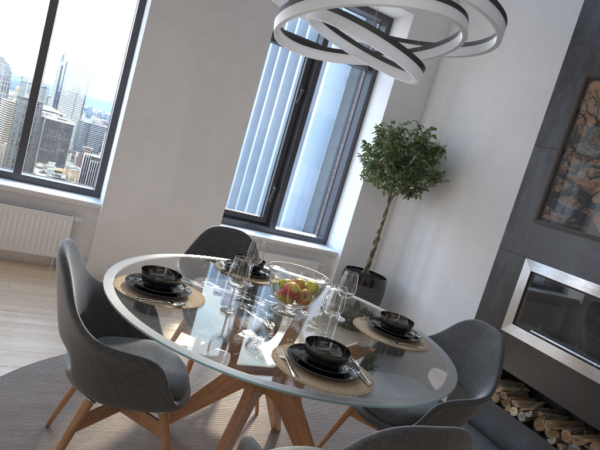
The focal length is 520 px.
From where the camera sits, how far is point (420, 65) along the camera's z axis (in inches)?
77.2

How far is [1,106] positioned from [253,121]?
2118 mm

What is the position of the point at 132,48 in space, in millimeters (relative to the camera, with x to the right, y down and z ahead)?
(-1389, -1462, 4314)

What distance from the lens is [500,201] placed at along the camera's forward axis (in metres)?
4.14

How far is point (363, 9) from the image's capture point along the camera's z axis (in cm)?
506

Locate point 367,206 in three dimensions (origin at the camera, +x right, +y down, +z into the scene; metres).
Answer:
(0.68, -0.19, 5.21)

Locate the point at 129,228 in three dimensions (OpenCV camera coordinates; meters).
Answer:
(-1.41, 0.03, 4.32)

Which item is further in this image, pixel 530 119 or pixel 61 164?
pixel 61 164

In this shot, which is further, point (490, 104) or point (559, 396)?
point (490, 104)

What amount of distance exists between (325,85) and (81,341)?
405cm

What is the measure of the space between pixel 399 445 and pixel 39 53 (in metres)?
4.07

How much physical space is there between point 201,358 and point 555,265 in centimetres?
253

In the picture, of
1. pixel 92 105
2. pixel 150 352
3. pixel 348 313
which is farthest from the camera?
pixel 92 105

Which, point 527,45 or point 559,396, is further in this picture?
point 527,45

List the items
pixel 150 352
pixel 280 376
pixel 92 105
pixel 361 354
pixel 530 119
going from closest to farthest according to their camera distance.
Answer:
pixel 280 376 < pixel 361 354 < pixel 150 352 < pixel 530 119 < pixel 92 105

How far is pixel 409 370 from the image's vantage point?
6.44 feet

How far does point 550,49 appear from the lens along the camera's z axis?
399 centimetres

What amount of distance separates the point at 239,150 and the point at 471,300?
2316 mm

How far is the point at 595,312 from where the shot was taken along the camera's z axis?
2.97 metres

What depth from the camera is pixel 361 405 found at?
156 cm

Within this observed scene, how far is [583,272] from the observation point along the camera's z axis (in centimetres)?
307

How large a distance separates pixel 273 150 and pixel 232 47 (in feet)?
3.82

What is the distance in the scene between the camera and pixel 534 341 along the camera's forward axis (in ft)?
10.7
